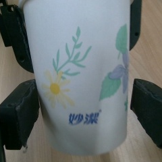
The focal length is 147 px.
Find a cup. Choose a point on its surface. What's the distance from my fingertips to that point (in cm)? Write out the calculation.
Where the fingertips would meet: at (84, 89), depth ≈ 11.2 cm
Cup: at (79, 83), depth ≈ 7.0 cm
Ahead = object depth - fingertip depth = 7.0 - 11.2 = -4.2 cm
Right of the fingertips ≈ -0.6 cm
Down from the fingertips ≈ -0.5 cm
Distance = √(ahead² + right² + down²) = √((-4.2)² + (-0.6)² + (-0.5)²) = 4.3 cm
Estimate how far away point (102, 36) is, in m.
0.064
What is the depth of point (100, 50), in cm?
6.6
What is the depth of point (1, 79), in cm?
21.6
